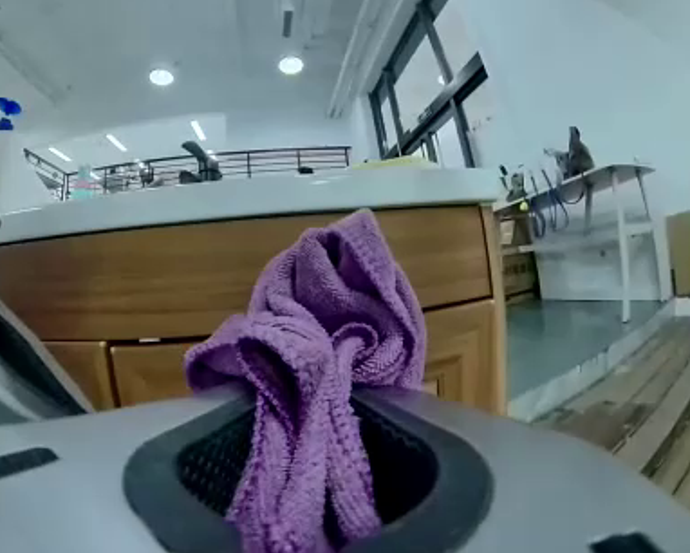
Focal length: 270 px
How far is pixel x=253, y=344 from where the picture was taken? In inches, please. 3.2 in
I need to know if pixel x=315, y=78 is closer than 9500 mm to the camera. Yes
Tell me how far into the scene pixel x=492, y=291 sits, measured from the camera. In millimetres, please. 203 mm
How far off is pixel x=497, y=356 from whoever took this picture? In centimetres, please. 20.2 cm
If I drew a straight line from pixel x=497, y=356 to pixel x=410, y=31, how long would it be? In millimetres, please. 5686 mm
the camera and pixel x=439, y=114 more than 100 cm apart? Yes
